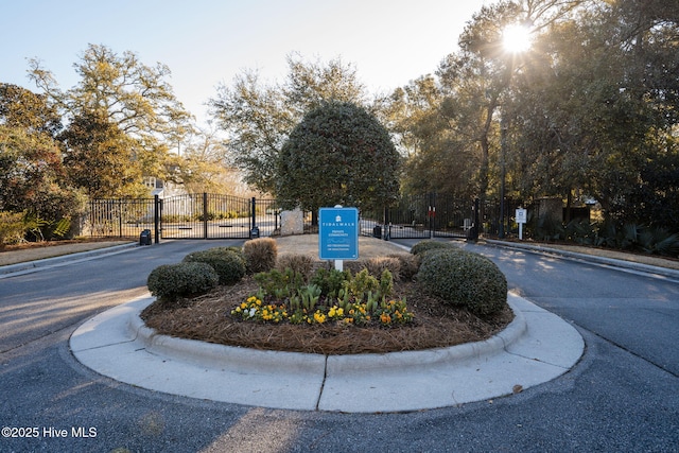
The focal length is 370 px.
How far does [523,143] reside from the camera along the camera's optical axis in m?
16.4

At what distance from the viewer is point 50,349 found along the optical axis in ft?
13.5

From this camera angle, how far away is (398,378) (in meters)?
3.37

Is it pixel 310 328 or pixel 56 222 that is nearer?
pixel 310 328

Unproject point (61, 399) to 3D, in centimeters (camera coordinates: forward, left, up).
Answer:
(300, 226, -140)

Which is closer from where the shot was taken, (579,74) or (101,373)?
(101,373)

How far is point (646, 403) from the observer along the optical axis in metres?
3.00

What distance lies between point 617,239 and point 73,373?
1650 centimetres

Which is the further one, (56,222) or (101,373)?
(56,222)

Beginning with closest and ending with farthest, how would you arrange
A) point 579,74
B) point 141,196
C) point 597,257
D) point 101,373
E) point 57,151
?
point 101,373 → point 597,257 → point 579,74 → point 57,151 → point 141,196

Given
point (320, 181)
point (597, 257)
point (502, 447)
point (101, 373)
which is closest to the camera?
point (502, 447)

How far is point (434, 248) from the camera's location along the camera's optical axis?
22.6 feet

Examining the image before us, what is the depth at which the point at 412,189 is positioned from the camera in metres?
28.0

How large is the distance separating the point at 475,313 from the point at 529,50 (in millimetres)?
16872

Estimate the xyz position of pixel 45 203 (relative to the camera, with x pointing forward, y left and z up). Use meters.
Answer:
(14.91, 11.88, 0.94)

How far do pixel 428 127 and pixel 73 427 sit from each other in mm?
23104

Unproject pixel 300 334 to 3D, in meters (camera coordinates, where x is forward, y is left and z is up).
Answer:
(3.82, 0.40, -1.12)

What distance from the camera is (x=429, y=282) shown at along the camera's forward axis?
503 cm

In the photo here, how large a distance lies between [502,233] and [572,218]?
4.91m

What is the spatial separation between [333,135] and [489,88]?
17.4 metres

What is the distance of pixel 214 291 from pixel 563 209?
19.9 m

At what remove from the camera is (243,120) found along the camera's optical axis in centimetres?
2225

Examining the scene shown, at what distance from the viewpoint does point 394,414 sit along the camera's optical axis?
2814 mm
